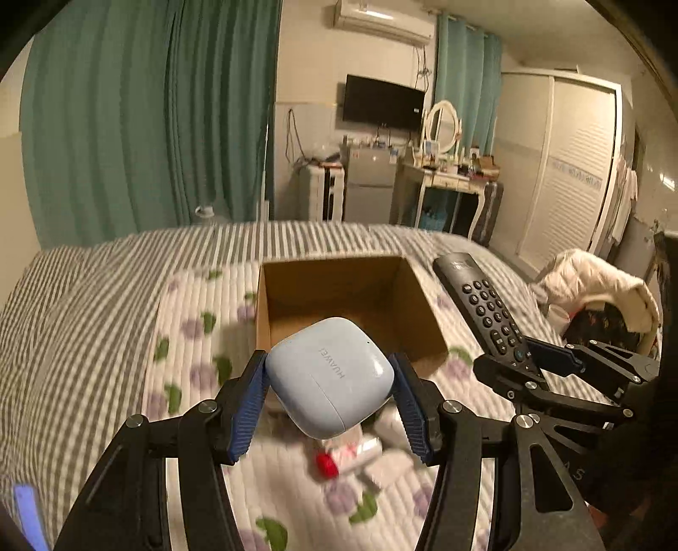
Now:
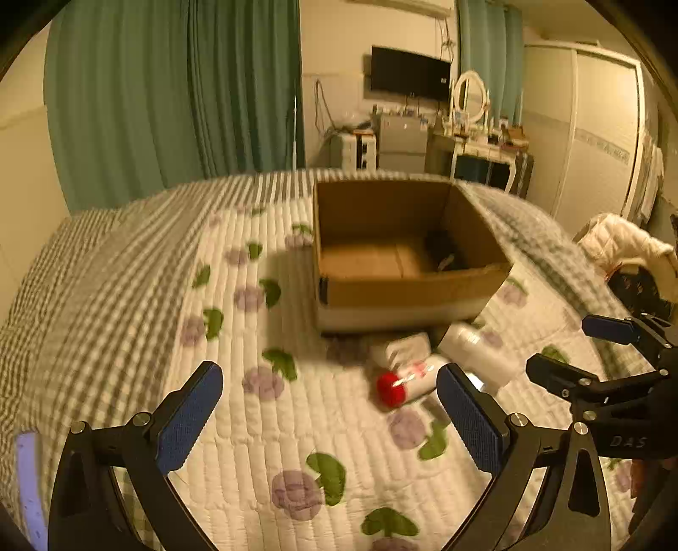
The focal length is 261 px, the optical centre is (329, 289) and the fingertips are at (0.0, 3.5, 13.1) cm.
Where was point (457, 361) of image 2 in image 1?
[389, 441]
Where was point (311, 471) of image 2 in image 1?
[260, 530]
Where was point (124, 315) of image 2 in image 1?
[96, 391]
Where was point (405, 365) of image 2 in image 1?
[338, 448]
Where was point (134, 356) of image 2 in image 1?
[108, 430]
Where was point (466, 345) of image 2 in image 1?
[397, 427]
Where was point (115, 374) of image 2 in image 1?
[95, 449]
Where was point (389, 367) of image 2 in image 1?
[325, 447]
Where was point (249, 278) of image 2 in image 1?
[203, 353]
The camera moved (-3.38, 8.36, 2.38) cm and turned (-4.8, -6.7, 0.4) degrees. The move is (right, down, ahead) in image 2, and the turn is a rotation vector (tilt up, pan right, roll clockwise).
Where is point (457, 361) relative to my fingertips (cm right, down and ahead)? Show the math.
Same point in image 1: (389, 441)
Lens distortion: too large to triangulate
Estimated depth: about 26.0 cm
Right of the camera: about 14.5 cm
Down from the camera: about 8.1 cm
Offset = (right, down, depth) - fingertips = (14.5, 8.1, 26.0) - (0.0, 3.5, 13.1) = (14.5, 4.6, 12.9) cm
Between the fingers? no
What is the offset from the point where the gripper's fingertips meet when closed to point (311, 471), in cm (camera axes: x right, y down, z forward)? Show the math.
Same point in image 1: (260, 530)
Lens distortion: too large to triangulate
Estimated depth: about 18.4 cm
Right of the camera: about -1.5 cm
Down from the camera: about 15.5 cm
Offset = (right, down, depth) - fingertips = (-1.5, 15.5, 18.4) - (0.0, 3.5, 13.1) = (-1.5, 12.0, 5.3) cm
Between the fingers? no
